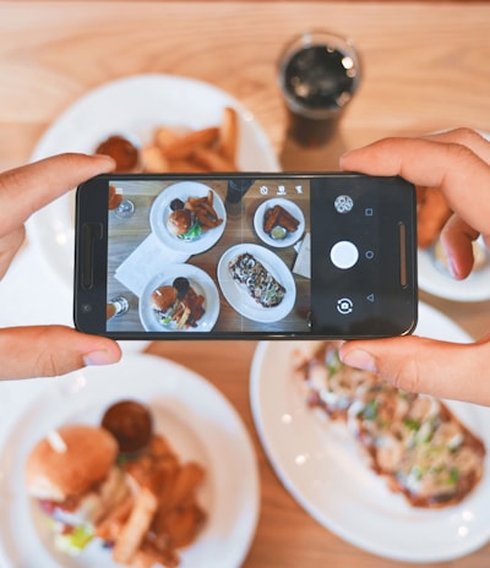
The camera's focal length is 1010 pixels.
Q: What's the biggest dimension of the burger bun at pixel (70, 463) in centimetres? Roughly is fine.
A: 9 centimeters
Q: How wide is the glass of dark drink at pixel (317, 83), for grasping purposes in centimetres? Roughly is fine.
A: 7 centimeters
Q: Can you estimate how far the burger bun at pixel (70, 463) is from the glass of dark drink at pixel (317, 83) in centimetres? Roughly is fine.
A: 42 centimeters
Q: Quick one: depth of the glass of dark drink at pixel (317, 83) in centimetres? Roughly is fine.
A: 96 centimeters
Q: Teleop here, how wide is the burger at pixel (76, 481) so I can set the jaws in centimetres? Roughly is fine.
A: 9 centimeters
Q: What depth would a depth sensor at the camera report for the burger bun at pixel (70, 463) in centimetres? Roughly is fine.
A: 93 centimeters
